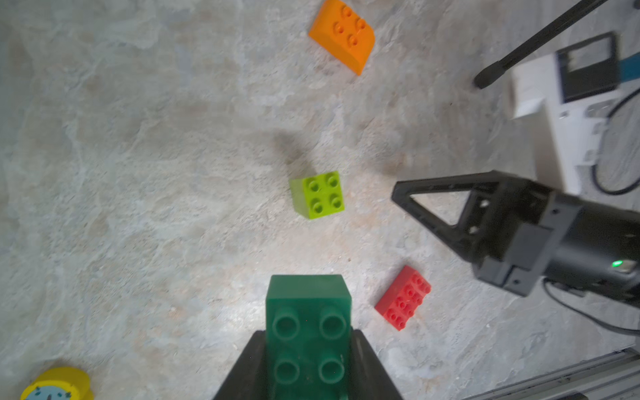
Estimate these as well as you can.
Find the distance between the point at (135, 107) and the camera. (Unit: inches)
7.1
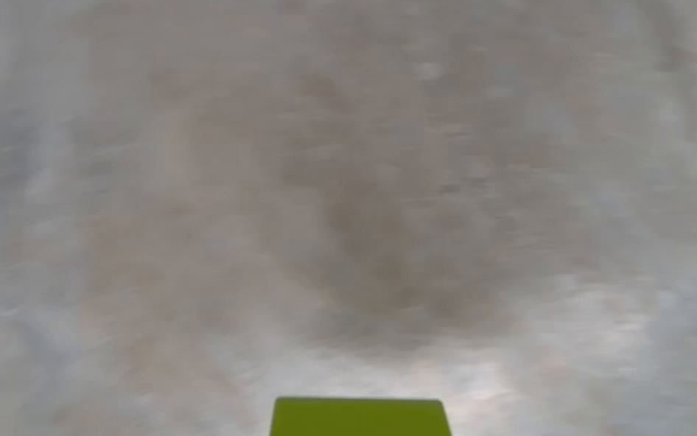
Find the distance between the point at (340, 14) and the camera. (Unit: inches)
4.5
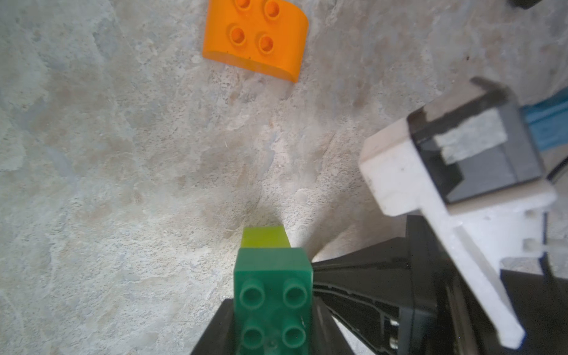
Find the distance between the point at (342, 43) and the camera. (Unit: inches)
5.4
